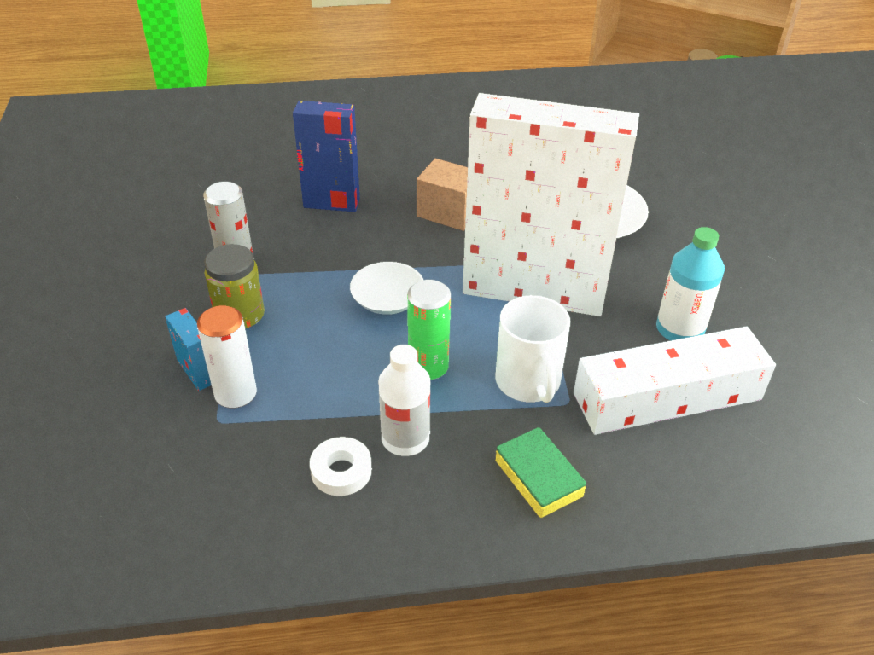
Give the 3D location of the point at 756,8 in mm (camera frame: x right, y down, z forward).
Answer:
(866, -866, 2390)

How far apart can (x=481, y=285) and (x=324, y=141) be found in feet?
1.078

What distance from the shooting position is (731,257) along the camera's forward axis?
1.341 metres

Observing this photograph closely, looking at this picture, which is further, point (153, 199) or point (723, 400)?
point (153, 199)

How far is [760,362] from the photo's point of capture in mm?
1091

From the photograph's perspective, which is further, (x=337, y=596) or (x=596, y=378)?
(x=596, y=378)

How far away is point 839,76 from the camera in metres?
1.755

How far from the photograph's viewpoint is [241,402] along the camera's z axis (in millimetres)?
1106

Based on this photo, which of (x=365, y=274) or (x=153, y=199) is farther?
(x=153, y=199)

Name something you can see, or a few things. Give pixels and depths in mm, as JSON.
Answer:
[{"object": "can", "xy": [227, 215], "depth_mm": 1220}, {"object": "mug", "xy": [532, 359], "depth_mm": 1073}]

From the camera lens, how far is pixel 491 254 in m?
1.212

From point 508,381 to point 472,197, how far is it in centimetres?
24.6

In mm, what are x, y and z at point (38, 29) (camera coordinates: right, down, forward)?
(-1484, -1112, 3289)

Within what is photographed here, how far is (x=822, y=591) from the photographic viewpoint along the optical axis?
1660mm

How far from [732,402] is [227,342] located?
2.072 feet

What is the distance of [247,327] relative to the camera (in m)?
1.219

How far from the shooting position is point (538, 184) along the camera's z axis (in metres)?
1.117

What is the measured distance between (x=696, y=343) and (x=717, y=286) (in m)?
0.089
